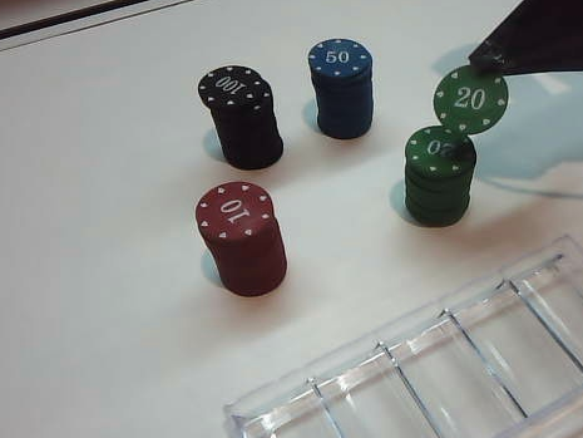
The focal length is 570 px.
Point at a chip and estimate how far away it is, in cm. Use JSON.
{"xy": [472, 102], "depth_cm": 30.1}
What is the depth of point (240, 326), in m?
0.308
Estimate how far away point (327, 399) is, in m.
0.285
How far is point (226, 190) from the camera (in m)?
0.293
